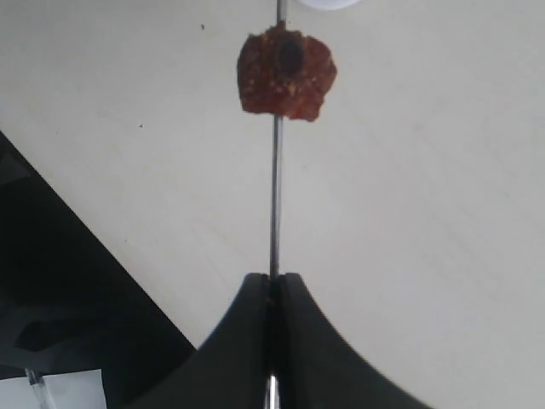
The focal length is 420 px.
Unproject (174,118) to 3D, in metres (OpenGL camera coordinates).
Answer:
(-0.067, 0.048, -0.287)

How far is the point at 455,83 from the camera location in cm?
22.8

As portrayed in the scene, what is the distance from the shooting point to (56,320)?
375mm

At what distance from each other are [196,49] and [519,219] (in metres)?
0.22

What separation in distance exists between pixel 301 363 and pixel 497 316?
20.0cm

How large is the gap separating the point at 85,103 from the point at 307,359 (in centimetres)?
29.1

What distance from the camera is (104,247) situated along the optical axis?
12.44 inches

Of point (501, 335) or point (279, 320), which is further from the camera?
point (501, 335)

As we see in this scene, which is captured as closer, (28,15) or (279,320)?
(279,320)

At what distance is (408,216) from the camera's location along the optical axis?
0.794 ft

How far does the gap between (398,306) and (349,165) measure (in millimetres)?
87

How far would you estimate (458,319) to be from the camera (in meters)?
0.24

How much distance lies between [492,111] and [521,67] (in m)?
0.03

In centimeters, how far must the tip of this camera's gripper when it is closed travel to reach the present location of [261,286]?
1.6

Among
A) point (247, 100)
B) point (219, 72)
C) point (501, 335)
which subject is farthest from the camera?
point (219, 72)

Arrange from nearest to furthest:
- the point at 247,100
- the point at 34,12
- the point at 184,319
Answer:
the point at 247,100 → the point at 184,319 → the point at 34,12

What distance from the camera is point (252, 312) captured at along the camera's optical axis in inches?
3.64

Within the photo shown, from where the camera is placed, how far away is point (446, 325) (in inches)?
9.46

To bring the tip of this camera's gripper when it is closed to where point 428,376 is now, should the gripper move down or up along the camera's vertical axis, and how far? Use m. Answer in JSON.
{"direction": "down", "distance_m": 0.077}

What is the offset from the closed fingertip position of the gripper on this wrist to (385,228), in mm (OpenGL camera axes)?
(67, 8, -127)

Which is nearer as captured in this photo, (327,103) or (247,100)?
(247,100)

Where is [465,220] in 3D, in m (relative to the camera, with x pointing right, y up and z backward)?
(0.107, -0.017, -0.232)

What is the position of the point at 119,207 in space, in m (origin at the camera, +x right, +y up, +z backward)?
(-0.111, -0.014, -0.308)

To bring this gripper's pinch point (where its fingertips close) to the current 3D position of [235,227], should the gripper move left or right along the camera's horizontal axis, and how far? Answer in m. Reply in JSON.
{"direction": "left", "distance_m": 0.023}

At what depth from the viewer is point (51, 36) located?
1.035ft

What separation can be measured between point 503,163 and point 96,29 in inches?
10.94

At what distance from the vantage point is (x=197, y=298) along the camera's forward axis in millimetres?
292
